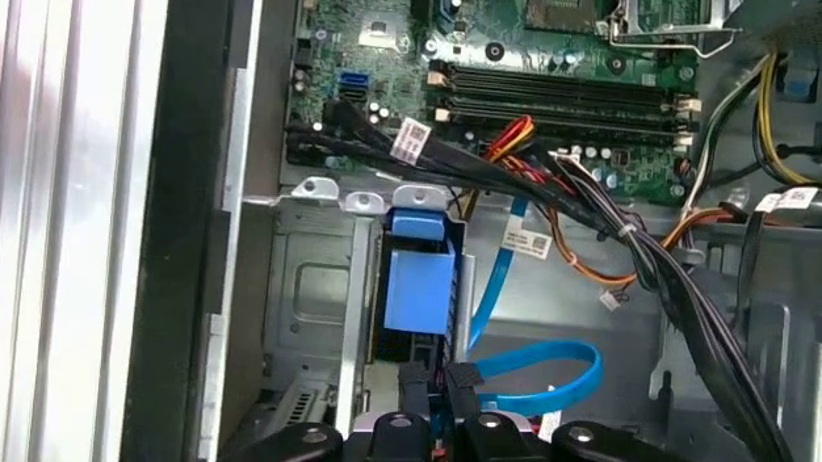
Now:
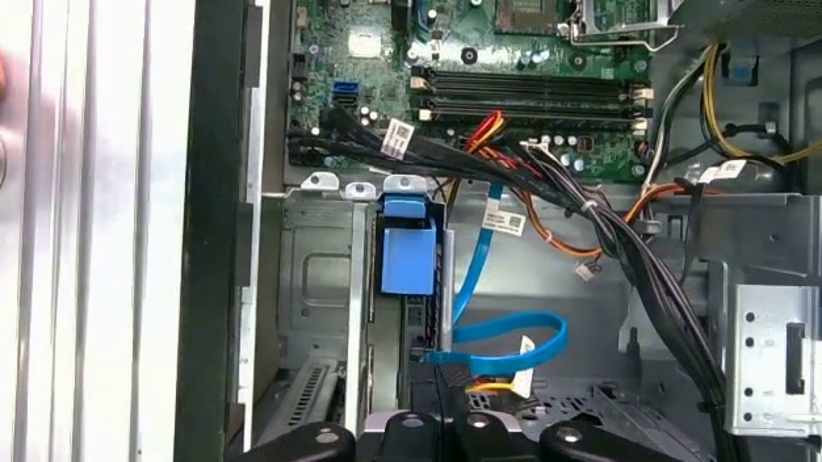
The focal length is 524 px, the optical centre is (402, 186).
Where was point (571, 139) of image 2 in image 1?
[605, 152]
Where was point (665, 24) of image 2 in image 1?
[719, 27]
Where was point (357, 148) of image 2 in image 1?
[364, 149]
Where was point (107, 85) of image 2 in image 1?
[89, 63]
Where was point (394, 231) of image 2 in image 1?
[404, 254]
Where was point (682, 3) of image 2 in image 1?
[741, 4]
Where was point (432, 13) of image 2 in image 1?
[456, 1]
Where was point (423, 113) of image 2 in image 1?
[440, 113]
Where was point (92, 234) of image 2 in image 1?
[64, 227]
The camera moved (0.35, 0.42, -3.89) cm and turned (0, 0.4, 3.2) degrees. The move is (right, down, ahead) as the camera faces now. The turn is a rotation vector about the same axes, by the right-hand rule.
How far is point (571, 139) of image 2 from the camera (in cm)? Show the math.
In image 1: (605, 152)
Lens distortion: small
Corrected for the turn = (605, 152) rotated by (0, -0.4, -3.2) degrees = (599, 141)
Disparity in x = 599 - 571 = 28 px
Pixels from centre = 599 - 402 = 197 px
Depth = (focal length · move right - pixels from centre · move ahead) / disparity = (524 · 0.35 - 197 · (-3.89)) / 28 = (183.4 - (-766.33)) / 28 = 949.73 / 28 = 33.9 cm
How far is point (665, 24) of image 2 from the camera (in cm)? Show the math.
In image 1: (719, 27)
Lens distortion: small
Corrected for the turn = (719, 27) rotated by (0, -0.4, -3.2) degrees = (705, 10)
Disparity in x = 705 - 665 = 40 px
Pixels from centre = 705 - 402 = 303 px
Depth = (focal length · move right - pixels from centre · move ahead) / disparity = (524 · 0.35 - 303 · (-3.89)) / 40 = (183.4 - (-1178.67)) / 40 = 1362.07 / 40 = 34.1 cm
